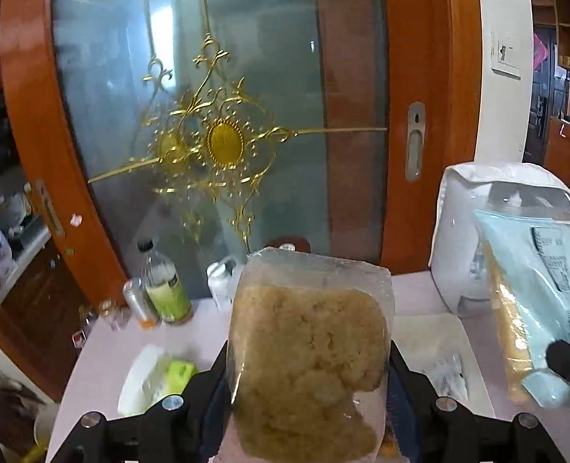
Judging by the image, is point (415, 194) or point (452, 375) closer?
point (452, 375)

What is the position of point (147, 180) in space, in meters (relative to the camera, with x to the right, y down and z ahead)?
(-0.273, -0.109, 0.532)

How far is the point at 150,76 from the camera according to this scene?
1.405 ft

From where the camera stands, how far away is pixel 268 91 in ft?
1.525

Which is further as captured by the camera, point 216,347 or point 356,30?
point 216,347

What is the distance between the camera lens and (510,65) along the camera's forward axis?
38.3 centimetres

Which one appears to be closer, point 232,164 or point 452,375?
point 452,375

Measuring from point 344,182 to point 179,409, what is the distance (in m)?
0.545

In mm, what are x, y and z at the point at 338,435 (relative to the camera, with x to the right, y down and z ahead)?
(17, 65, 76)

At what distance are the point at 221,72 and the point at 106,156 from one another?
0.897 feet

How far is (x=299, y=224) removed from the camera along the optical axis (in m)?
0.615

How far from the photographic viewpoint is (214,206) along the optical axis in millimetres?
575

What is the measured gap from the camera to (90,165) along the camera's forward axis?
0.491 meters

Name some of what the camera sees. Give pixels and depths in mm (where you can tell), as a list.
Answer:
- glass sliding door [213,108]
- can [139,301]: 538 mm
- green-labelled bottle [165,284]: 522 mm
- pink table [108,360]: 504 mm

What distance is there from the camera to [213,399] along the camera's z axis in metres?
0.074

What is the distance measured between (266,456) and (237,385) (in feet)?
0.092

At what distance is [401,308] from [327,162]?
1.067 ft

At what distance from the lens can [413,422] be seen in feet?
0.200
